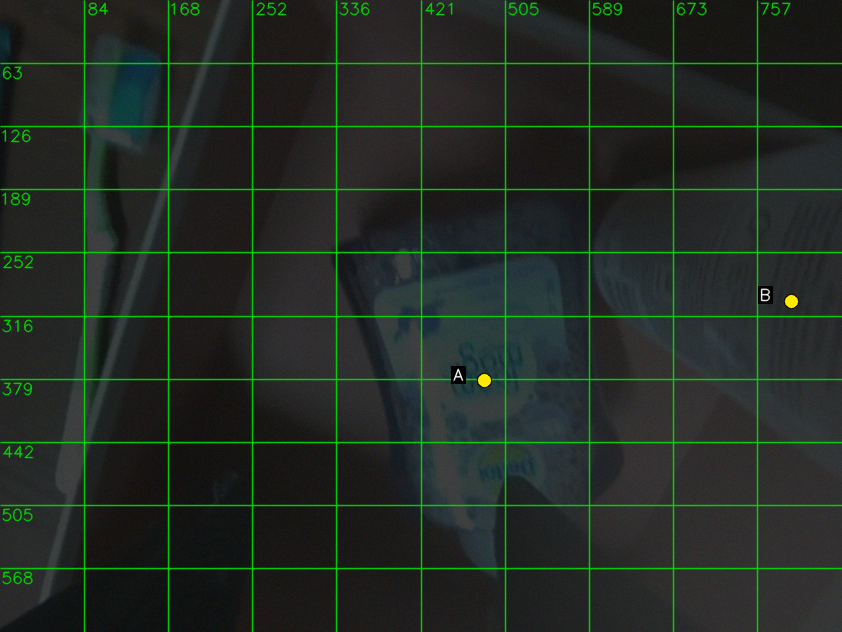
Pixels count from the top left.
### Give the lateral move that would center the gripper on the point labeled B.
2.6 inches right

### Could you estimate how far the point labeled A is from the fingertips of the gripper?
3.5 inches

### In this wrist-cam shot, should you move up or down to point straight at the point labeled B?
Up

